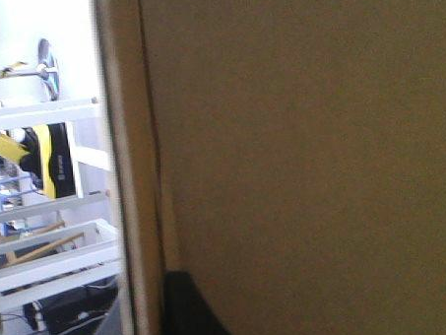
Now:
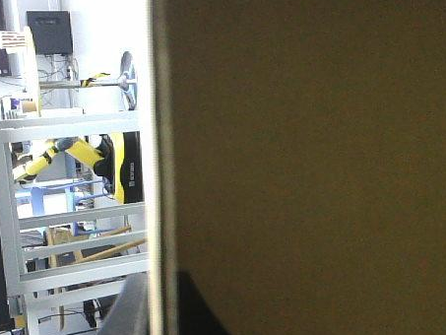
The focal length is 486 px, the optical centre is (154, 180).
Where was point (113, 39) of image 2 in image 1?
[29, 25]
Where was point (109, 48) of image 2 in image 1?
[24, 35]
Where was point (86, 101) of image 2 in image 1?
[3, 94]
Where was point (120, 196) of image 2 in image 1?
[51, 191]
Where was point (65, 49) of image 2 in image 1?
out of view
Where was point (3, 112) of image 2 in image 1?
out of view
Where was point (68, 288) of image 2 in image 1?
[5, 292]
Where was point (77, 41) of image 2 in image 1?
out of view
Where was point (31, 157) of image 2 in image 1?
out of view
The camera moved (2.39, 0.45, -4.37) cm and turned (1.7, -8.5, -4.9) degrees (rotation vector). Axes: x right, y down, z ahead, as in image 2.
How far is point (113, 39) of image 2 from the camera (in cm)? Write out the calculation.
Match in image 1: (29, 25)
Lens distortion: small
With the camera's turn undone = (29, 25) rotated by (-1.7, 8.5, 4.9) degrees = (117, 38)
Parallax in x = 117 - 113 = 4 px, too small to triangulate
Depth: about 396.9 cm
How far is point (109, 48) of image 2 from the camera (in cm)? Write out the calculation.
Match in image 1: (24, 35)
Lens distortion: small
With the camera's turn undone = (24, 35) rotated by (-1.7, 8.5, 4.9) degrees = (111, 47)
Parallax in x = 111 - 109 = 2 px, too small to triangulate
Depth: about 407.0 cm
